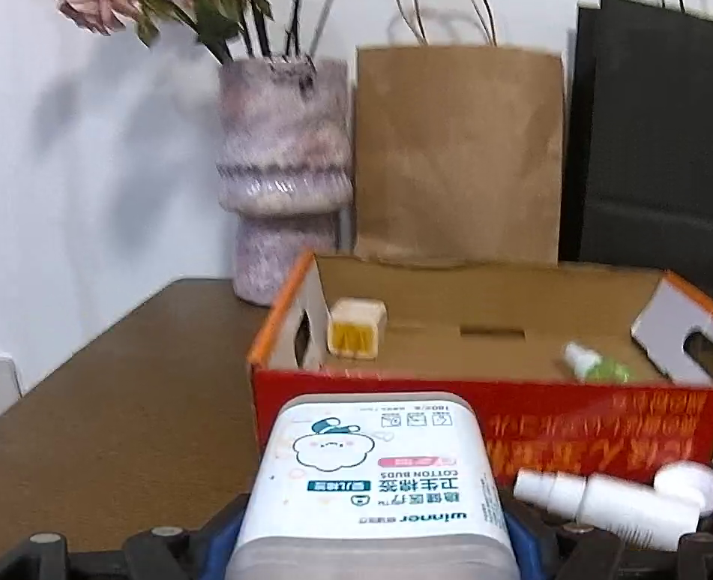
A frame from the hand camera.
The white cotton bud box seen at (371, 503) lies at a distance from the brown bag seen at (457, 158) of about forty-six centimetres.
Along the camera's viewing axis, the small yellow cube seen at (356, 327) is forty-three centimetres out.
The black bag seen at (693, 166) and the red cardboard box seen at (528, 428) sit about thirty-four centimetres from each other.
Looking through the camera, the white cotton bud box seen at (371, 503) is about eleven centimetres away.
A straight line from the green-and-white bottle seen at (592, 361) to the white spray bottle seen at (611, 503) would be seventeen centimetres long.
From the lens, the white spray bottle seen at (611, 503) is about twenty-three centimetres away.
